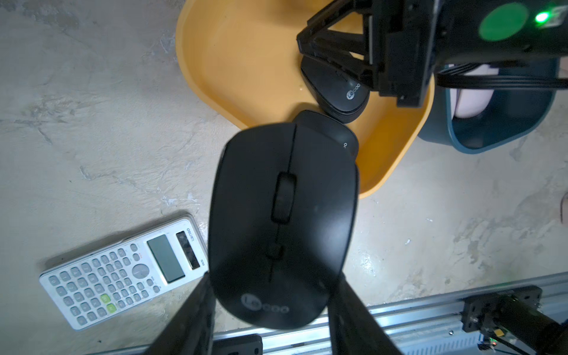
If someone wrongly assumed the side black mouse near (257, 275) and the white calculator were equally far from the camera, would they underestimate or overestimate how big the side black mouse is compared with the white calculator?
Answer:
overestimate
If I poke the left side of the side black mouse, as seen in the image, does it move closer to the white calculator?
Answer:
no
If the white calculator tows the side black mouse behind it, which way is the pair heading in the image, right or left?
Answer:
left
